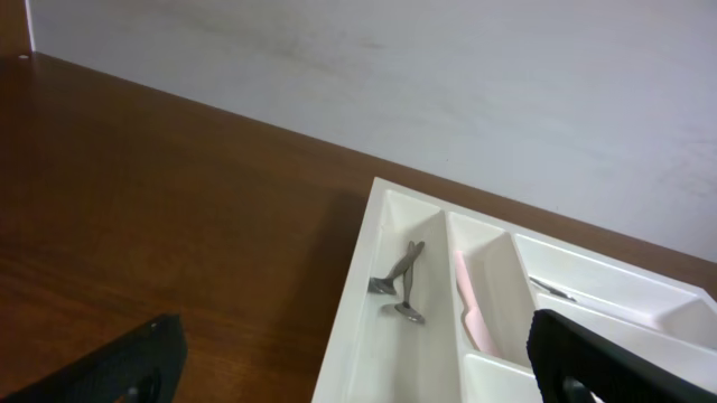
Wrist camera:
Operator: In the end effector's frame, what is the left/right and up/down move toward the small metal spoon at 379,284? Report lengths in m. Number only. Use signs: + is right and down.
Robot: 0.019, 0.156
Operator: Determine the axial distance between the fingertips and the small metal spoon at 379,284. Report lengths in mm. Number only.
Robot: 212
